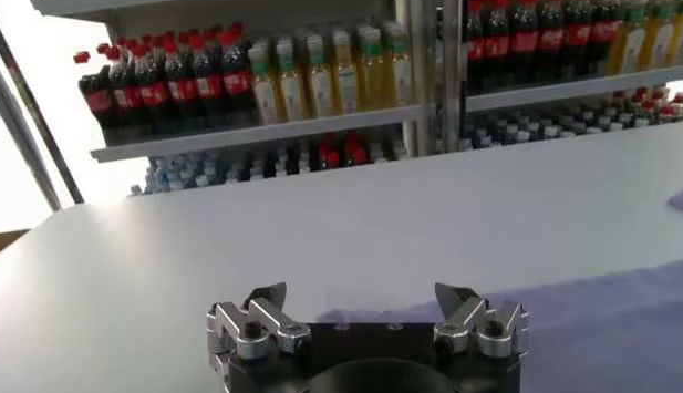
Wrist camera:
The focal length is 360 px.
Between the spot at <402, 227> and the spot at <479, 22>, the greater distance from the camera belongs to the spot at <479, 22>.
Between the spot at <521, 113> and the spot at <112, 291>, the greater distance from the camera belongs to the spot at <521, 113>.
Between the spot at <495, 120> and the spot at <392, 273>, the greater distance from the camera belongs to the spot at <495, 120>.
